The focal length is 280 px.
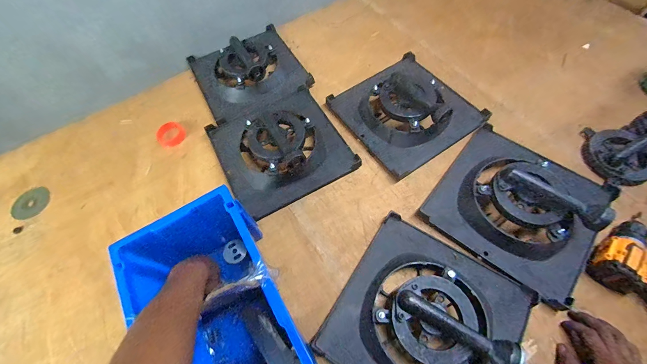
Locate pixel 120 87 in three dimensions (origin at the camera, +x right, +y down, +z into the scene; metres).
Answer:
(-0.587, -0.274, 0.816)

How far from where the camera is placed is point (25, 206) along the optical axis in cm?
68.9

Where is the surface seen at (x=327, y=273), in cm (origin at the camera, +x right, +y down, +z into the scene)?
(0.8, 18.5, 56.8)

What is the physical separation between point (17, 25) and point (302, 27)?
2.336 feet

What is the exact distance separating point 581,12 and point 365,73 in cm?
78.3

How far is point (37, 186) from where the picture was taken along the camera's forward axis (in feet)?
2.360

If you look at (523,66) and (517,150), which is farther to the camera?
(523,66)

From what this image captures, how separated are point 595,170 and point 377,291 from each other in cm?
57.8

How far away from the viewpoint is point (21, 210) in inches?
26.87

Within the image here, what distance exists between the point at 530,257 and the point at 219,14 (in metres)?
0.978

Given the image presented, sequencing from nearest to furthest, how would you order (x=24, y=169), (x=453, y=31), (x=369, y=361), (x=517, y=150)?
(x=369, y=361)
(x=517, y=150)
(x=24, y=169)
(x=453, y=31)

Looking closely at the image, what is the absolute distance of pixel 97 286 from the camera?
592 millimetres

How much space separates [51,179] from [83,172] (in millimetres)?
83

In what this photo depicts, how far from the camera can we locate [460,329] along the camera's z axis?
0.426 meters

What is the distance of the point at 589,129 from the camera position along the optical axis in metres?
0.675

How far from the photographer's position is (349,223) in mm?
619

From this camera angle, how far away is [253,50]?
0.819 m

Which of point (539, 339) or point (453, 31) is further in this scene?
point (453, 31)

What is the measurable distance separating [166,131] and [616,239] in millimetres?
1033

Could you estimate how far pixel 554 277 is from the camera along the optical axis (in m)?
0.517

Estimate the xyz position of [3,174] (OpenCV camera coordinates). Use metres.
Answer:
(-0.820, -0.019, 0.722)

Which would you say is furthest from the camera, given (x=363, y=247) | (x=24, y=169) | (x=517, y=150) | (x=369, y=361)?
(x=24, y=169)

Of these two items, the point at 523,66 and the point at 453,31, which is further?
the point at 453,31
